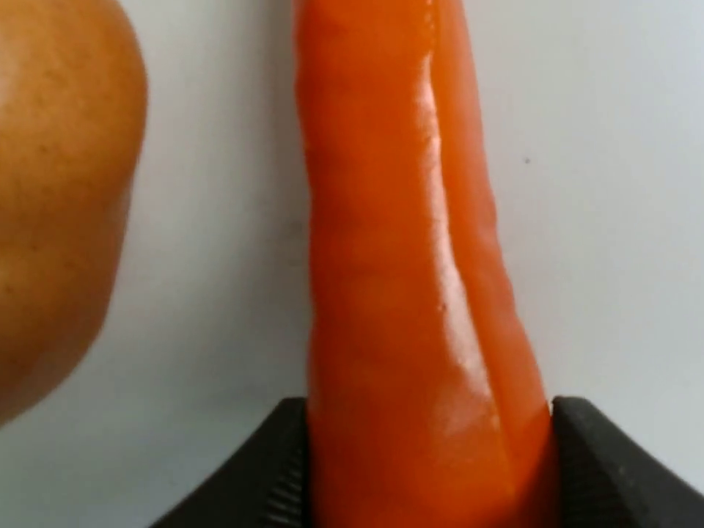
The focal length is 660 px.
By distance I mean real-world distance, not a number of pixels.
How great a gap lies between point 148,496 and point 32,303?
0.079 meters

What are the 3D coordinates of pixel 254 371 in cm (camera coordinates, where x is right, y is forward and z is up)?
(-2.3, 16.3, -2.6)

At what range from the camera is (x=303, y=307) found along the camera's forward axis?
15.8cm

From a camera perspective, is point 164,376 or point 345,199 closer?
point 345,199

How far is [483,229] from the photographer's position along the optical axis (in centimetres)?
10.2

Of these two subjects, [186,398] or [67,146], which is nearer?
[67,146]

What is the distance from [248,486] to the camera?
3.45 inches

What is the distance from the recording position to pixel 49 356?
12.4 cm

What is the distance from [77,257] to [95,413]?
0.066 m

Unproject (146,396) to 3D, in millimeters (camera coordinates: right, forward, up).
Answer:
(-50, 168, -32)

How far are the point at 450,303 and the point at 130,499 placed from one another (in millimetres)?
119

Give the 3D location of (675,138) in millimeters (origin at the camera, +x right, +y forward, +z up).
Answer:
(69, 138, 27)

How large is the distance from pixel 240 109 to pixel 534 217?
6.9 centimetres

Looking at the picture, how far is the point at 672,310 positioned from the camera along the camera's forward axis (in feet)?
0.480

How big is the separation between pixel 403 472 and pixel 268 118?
0.288 feet

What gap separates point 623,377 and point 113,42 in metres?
0.126

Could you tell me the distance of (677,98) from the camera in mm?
136

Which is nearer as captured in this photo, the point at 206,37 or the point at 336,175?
the point at 336,175

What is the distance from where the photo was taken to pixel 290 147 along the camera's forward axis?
0.150 m

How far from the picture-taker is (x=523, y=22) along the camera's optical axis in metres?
0.137

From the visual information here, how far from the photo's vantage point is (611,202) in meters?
0.143
